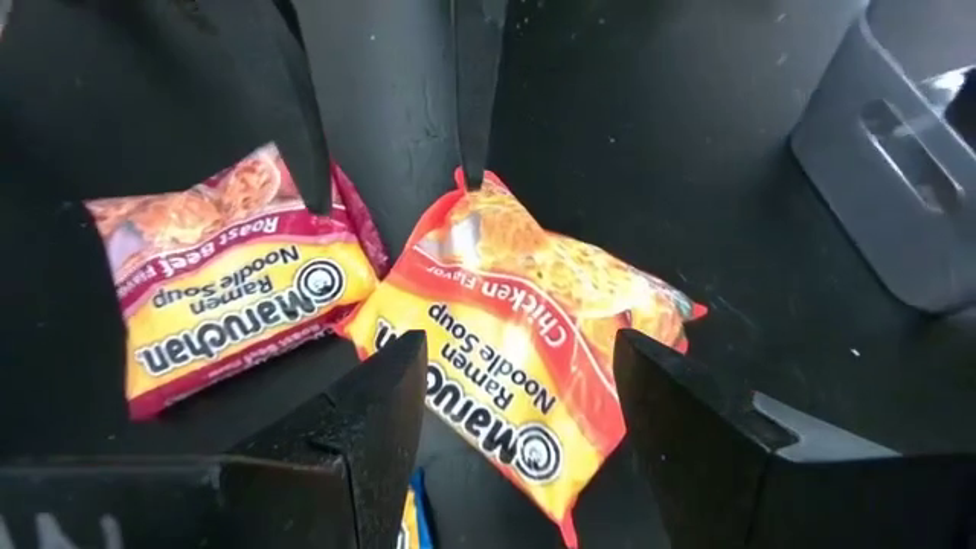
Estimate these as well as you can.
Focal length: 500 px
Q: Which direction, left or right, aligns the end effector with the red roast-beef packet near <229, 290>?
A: That's left.
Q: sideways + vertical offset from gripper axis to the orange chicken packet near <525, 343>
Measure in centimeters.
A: Go 0.6 centimeters right and 4.3 centimeters down.
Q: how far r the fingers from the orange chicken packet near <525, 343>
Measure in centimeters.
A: The gap is 9.3 centimeters.
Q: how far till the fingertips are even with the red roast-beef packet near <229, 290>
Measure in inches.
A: About 4.5 inches, forward only.
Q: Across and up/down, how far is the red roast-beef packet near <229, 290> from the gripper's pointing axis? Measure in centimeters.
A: Go 12.9 centimeters left and 3.3 centimeters down.
